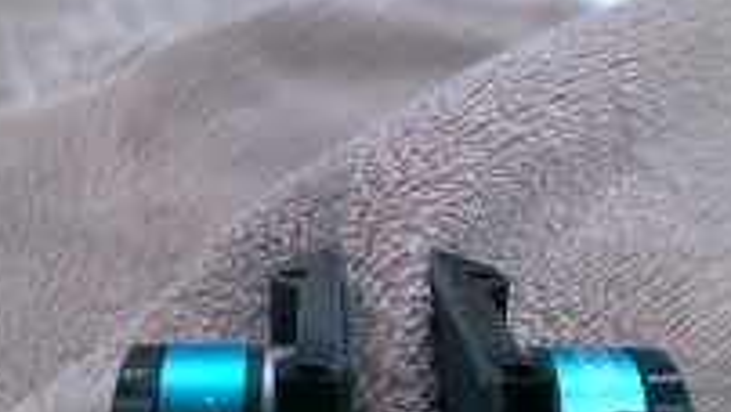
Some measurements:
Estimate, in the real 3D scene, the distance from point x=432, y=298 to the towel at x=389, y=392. Roughly 15 millimetres.
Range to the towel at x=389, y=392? Roughly 102 millimetres.
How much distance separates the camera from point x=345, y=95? Roughly 240 millimetres.
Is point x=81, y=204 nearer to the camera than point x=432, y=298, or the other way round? Point x=432, y=298.
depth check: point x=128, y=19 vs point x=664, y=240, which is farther Point x=128, y=19.
